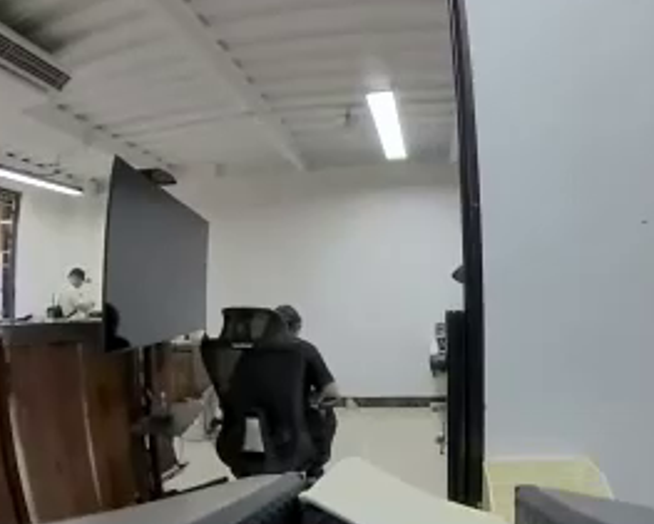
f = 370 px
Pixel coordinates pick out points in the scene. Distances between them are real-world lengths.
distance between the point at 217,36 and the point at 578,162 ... 2.6 meters
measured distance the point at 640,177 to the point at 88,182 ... 5.2 meters
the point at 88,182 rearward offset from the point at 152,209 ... 2.7 meters
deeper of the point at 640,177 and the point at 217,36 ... The point at 217,36
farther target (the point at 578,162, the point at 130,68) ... The point at 130,68
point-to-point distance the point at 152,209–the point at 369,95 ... 1.5 meters
